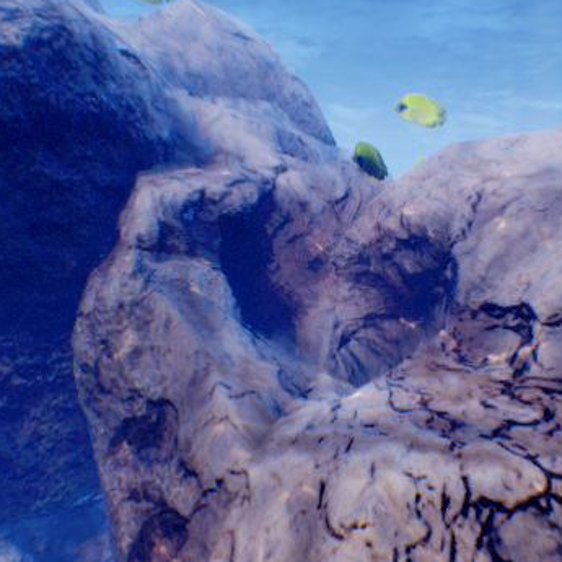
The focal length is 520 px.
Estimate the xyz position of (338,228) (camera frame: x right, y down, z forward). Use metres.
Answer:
(0.65, -0.57, 5.58)

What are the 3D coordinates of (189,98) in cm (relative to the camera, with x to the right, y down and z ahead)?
(-96, -204, 597)

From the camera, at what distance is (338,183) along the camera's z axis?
227 inches

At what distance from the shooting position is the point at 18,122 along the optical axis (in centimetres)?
429

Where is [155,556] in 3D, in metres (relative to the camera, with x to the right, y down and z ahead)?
(-0.92, 2.12, 4.29)

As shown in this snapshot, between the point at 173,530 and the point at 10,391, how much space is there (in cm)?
240

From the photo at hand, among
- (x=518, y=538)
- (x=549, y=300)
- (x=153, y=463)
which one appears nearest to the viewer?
(x=518, y=538)

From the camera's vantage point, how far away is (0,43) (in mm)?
4008

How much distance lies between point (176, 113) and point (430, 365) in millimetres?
3900

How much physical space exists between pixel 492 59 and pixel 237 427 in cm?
2187

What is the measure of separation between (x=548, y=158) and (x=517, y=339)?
203 cm

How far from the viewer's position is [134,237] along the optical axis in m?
4.61

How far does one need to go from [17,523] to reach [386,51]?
20.8 m

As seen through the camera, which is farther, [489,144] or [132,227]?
[489,144]

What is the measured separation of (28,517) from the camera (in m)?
6.95

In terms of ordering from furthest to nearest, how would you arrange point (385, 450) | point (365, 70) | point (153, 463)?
point (365, 70)
point (153, 463)
point (385, 450)

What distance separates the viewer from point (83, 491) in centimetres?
648

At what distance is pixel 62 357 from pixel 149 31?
4.70 metres

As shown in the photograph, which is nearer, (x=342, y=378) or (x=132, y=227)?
(x=132, y=227)

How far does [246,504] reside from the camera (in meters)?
3.52

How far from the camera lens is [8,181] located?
14.8 feet

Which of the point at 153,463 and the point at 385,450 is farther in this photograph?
the point at 153,463

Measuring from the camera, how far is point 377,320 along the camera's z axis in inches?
215
